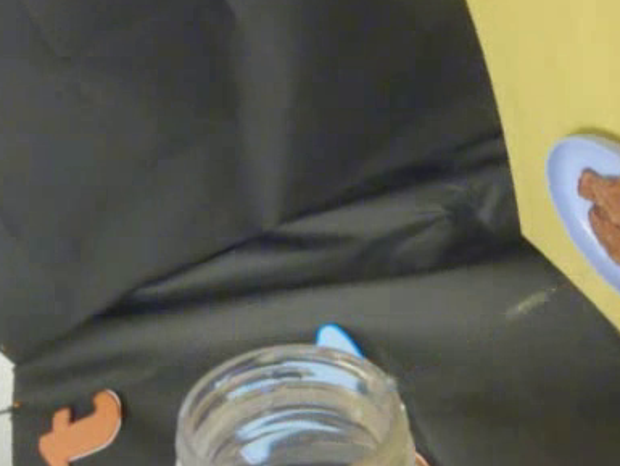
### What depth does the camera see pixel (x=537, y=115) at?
Its depth is about 21.8 inches.

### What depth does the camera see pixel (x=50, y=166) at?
Its depth is about 44.0 inches.

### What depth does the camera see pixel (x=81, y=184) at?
Its depth is about 45.5 inches.

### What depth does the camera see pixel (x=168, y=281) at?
Its depth is about 51.3 inches.

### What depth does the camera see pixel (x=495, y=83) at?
Its depth is about 24.0 inches.

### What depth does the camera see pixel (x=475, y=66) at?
Its depth is about 40.6 inches.

